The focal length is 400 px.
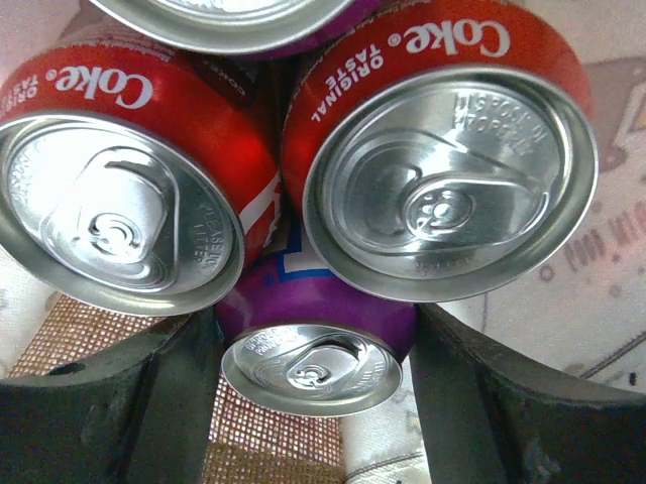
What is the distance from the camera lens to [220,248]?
0.085 meters

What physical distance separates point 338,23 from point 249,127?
0.026 meters

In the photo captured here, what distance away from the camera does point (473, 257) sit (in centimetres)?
8.5

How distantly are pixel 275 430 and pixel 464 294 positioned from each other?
0.090m

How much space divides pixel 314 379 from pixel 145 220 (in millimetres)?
66

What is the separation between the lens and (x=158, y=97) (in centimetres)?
6.8

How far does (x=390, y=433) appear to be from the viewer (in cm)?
13.5

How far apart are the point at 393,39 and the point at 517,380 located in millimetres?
63

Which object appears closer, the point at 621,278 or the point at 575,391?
the point at 575,391

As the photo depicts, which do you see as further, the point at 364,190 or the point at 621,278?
the point at 621,278

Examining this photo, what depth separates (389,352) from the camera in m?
0.106

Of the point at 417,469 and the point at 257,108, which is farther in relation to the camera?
the point at 417,469

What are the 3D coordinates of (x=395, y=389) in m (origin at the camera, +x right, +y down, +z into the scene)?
(0.022, 0.043, 0.117)

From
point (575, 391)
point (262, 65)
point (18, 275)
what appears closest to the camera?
point (575, 391)

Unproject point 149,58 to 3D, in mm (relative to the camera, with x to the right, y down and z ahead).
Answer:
(-30, -33, 69)

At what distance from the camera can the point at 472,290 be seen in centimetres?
9.0

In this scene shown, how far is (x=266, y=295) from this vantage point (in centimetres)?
10.2

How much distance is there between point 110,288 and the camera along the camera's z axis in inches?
3.73

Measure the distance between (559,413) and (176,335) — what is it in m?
0.082

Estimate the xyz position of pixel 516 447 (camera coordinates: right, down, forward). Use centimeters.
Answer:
(3.4, 3.5, 6.8)

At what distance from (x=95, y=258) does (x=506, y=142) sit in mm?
87

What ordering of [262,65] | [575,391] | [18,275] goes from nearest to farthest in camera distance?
[575,391], [262,65], [18,275]

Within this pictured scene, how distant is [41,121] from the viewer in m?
0.067
